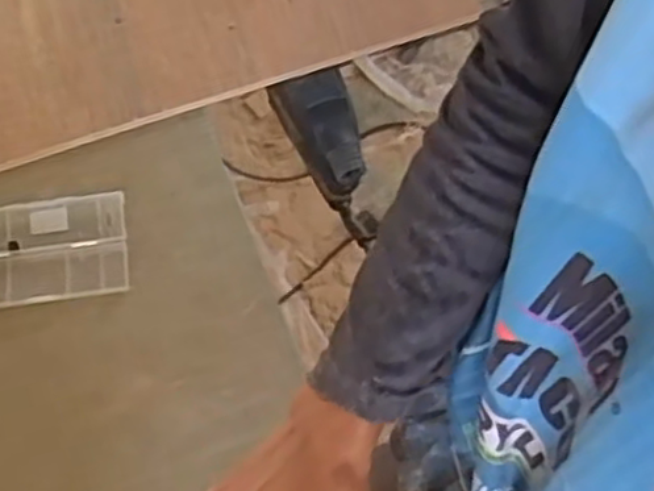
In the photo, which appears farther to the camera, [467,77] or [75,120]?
[75,120]

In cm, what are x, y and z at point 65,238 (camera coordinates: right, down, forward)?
(-19.9, -0.5, 64.2)

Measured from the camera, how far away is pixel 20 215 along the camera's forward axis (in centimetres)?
65.0

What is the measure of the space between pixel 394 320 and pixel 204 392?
0.679 feet

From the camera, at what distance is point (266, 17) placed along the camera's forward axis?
0.722 metres

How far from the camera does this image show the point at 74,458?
1.921ft

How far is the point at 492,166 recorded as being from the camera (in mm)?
442

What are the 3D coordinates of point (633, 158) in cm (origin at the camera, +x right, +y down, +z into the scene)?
(12.1, -3.5, 34.6)

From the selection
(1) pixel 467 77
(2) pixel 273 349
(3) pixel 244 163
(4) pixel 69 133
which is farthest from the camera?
(3) pixel 244 163

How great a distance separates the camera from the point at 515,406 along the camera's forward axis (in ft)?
1.425

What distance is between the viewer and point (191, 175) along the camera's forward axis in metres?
0.669

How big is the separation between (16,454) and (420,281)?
1.053 feet

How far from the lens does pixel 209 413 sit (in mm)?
596

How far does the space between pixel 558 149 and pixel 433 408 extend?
0.784 ft

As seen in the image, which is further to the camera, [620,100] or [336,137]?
[336,137]

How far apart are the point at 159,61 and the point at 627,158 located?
456 mm

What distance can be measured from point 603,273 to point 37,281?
1.372 ft

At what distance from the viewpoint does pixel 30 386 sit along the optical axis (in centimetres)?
60.2

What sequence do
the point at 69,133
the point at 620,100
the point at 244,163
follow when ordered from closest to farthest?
1. the point at 620,100
2. the point at 69,133
3. the point at 244,163

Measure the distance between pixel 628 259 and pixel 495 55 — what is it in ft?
0.429

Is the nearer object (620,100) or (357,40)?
(620,100)

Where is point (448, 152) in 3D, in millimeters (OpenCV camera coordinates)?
(62, -49, 448)

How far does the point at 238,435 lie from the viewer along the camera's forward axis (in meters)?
0.590
